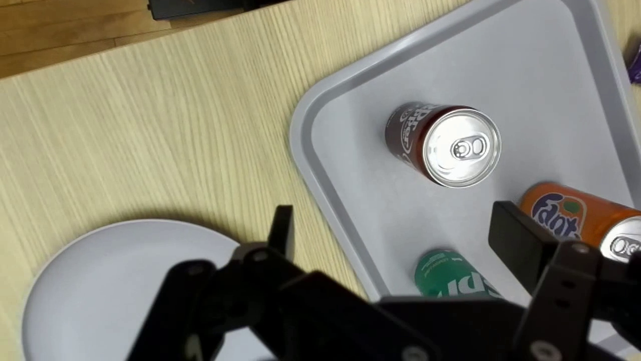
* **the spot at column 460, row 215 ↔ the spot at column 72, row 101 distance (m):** 0.377
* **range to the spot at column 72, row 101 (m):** 0.323
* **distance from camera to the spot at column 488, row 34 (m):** 0.331
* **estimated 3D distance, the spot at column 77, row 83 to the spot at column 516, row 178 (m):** 0.417
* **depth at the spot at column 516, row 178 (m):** 0.363
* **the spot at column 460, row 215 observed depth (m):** 0.368
